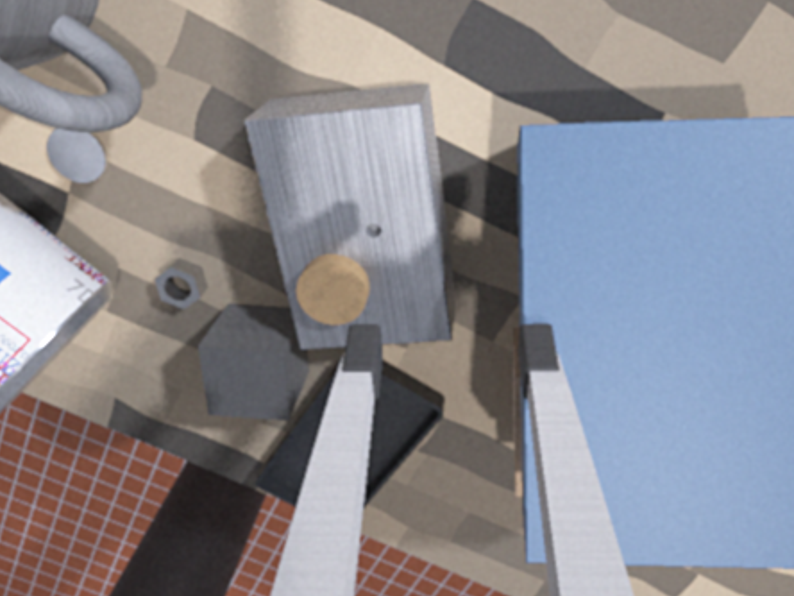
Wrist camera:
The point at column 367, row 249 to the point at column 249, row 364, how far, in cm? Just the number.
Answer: 7
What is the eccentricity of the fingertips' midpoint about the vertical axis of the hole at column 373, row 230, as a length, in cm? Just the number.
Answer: 3
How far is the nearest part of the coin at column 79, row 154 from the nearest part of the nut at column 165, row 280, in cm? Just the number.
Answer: 4
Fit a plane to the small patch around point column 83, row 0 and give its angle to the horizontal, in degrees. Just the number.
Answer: 90
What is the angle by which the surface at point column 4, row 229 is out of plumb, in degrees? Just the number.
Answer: 0
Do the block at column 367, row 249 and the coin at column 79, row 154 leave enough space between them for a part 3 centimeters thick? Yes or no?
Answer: yes
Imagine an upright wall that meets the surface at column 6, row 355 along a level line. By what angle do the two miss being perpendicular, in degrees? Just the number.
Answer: 33
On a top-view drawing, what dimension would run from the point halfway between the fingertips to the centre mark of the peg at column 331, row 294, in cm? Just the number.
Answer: 5
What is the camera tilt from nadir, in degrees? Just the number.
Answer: 31
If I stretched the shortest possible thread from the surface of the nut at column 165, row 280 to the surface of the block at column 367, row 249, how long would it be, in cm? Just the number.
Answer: 4
